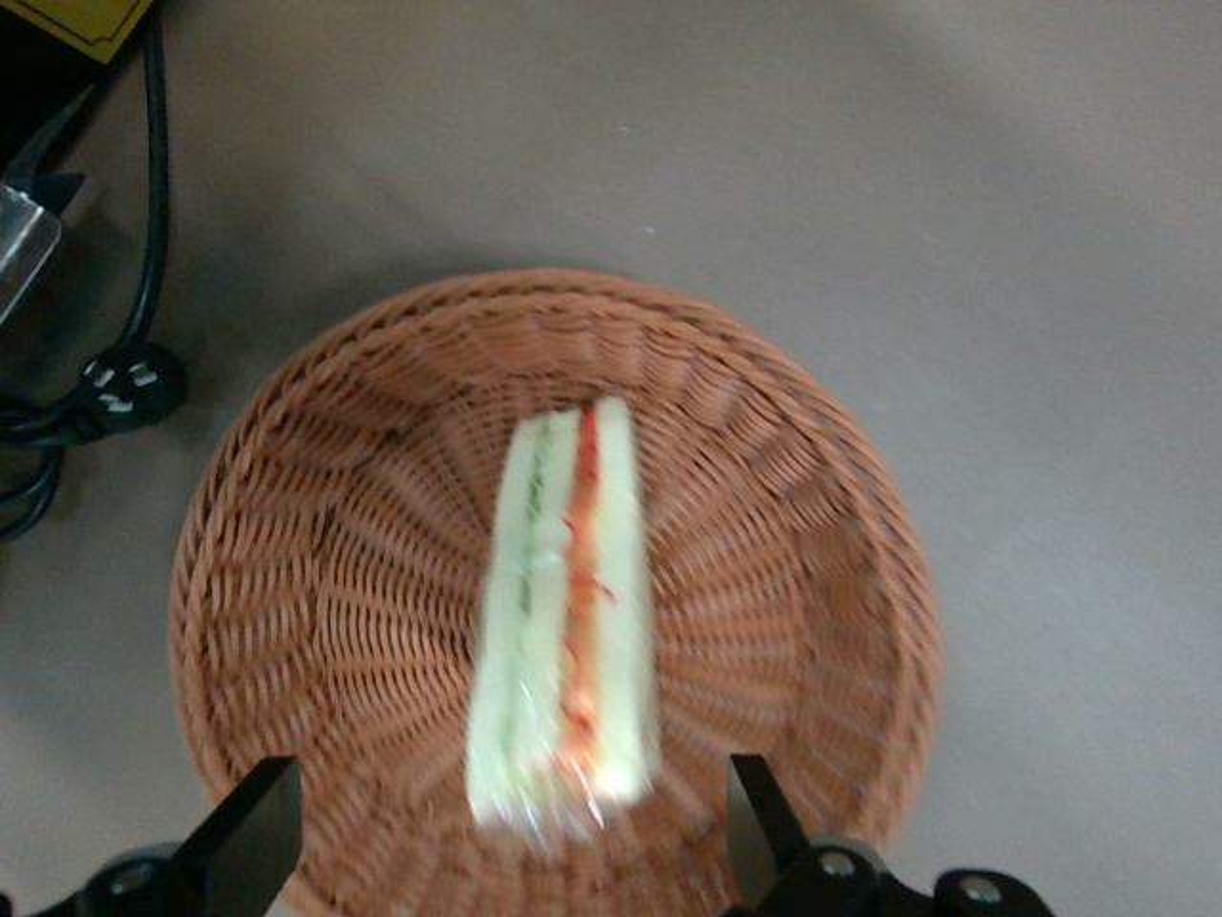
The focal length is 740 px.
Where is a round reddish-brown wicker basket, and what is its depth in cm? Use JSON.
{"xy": [346, 575], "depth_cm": 32.1}
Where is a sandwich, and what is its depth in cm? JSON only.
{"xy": [571, 621], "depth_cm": 22.5}
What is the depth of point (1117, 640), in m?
0.312
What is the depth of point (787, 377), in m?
0.259
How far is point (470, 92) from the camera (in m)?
0.312
